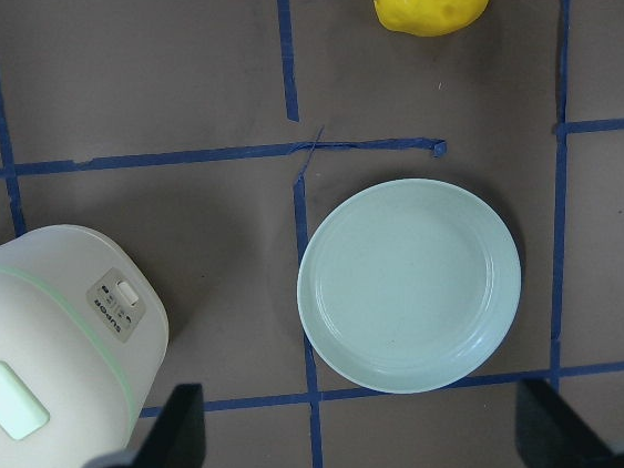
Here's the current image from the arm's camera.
Distance from the claw tips to the button near (128,292) is estimated at 0.275 m.
